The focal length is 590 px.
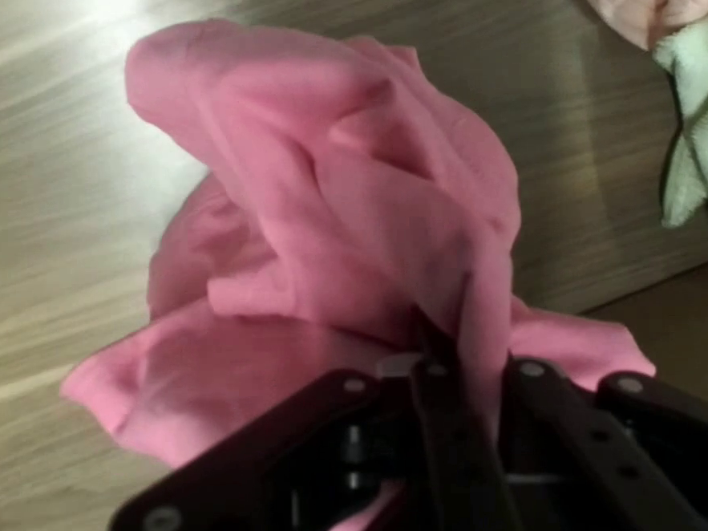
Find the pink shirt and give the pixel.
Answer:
(325,213)

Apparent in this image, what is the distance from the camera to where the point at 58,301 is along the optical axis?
345 millimetres

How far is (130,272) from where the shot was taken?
1.121 ft

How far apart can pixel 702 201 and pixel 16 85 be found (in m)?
0.39

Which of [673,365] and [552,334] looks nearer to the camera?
[552,334]

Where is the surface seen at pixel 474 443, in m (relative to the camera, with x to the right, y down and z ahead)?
(0.019, 0.029, 0.096)

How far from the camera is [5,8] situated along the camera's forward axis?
0.28 metres

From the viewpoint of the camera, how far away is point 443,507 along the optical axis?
0.08 m

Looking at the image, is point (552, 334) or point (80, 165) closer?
point (552, 334)

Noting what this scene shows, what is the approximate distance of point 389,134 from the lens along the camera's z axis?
0.483ft

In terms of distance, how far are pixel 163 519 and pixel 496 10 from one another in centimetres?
29.3

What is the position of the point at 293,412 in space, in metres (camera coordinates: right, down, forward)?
(-0.011, 0.028, 0.110)

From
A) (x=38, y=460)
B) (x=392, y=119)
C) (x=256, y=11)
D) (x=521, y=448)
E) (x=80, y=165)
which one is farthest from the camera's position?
(x=38, y=460)

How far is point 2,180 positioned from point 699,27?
36.4 centimetres

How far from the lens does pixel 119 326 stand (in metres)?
0.35

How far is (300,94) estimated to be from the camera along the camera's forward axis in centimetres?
14.8

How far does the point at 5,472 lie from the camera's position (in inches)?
15.12
